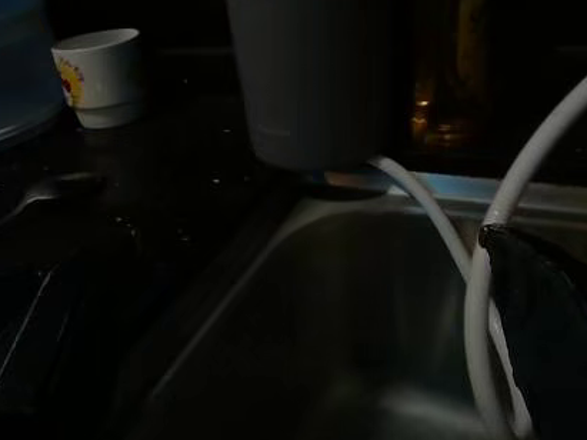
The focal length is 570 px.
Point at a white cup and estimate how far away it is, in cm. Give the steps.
Location: (100, 66)
Endpoints: (64, 86), (141, 73)
Size in the image = √((141 - 64)² + (86 - 73)²) = 78 px
Physical size ≈ 7.5 cm
Distance = focal length × physical size / size in the image = 570 × 7.5 / 78 = 54.8 cm
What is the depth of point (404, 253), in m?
0.428
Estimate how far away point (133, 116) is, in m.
0.578
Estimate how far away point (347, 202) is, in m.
0.441
